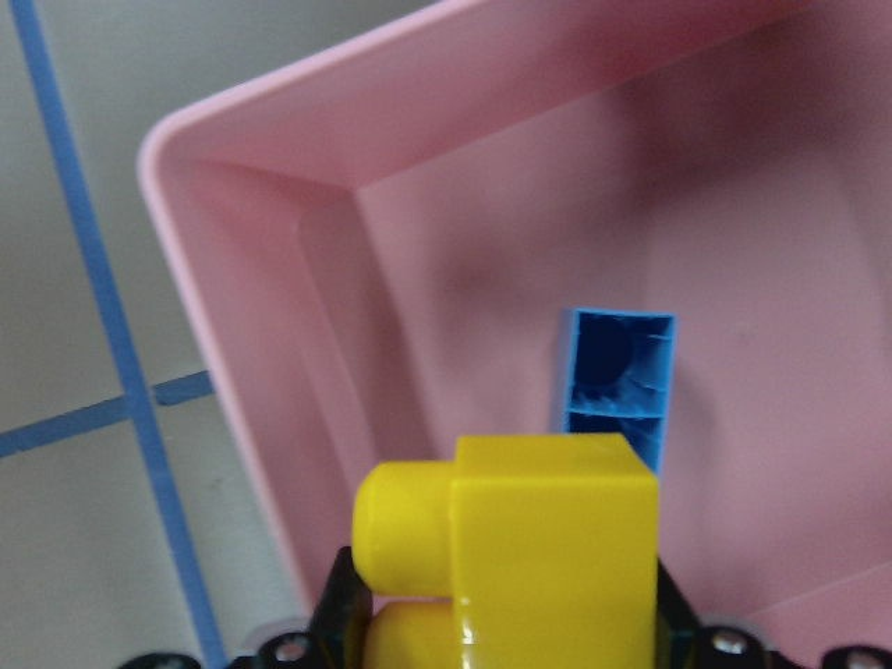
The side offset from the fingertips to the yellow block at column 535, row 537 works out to 0.5 cm right.
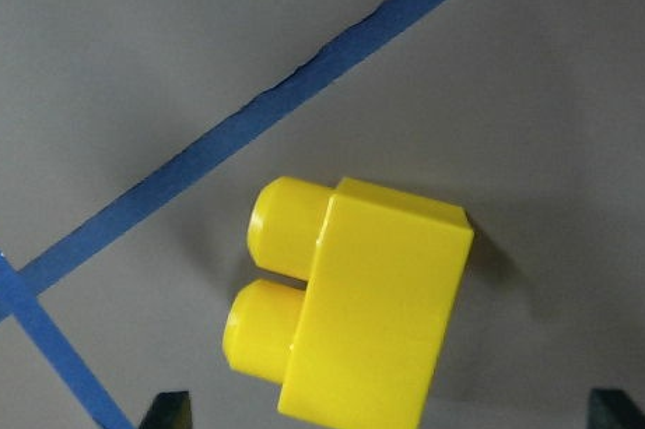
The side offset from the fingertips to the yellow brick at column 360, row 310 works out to 0.8 cm left.
